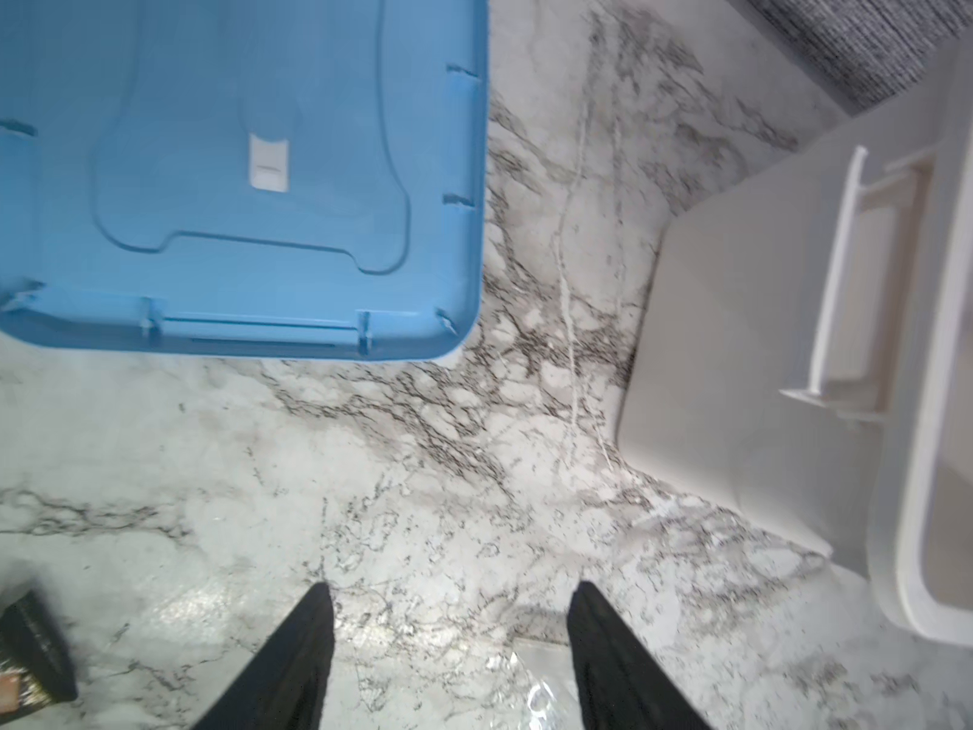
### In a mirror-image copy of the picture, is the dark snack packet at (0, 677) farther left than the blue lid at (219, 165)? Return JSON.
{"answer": "no"}

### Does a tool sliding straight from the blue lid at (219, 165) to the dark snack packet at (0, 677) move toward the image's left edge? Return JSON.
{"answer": "yes"}

